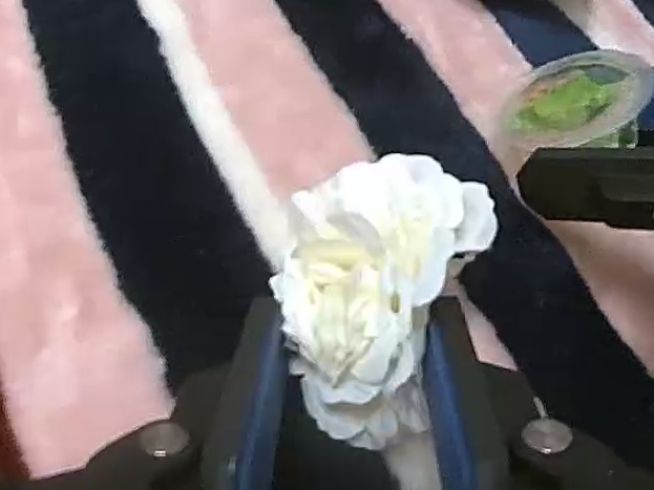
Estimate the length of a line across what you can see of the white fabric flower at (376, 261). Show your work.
Real size ≈ 5.9 cm
Edges: (318, 426), (414, 155)
Size in pixels = √((414 - 318)² + (426 - 155)²) = 288 px
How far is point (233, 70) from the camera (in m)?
0.167
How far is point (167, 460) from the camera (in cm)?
7.4
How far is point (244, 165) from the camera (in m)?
0.152
